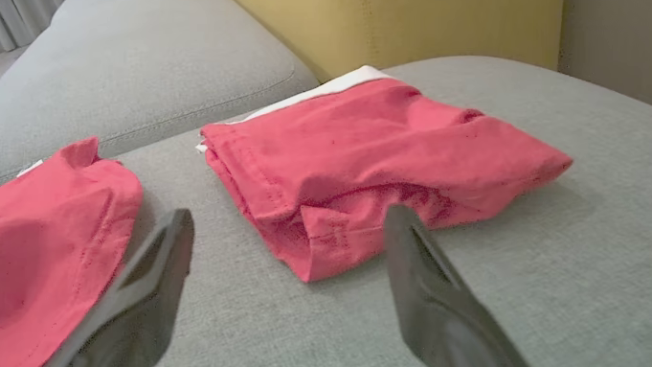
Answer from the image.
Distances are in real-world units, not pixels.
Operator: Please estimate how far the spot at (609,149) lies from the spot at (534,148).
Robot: Roughly 7.5cm.
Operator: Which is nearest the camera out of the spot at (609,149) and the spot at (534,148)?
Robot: the spot at (534,148)
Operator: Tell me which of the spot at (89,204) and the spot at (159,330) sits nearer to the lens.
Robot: Closer: the spot at (159,330)
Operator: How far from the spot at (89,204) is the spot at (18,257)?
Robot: Somewhere around 4.6cm.
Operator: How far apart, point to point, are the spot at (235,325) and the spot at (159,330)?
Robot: They're about 13.9cm apart.
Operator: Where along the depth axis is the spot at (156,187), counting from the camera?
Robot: Maybe 32.6cm.
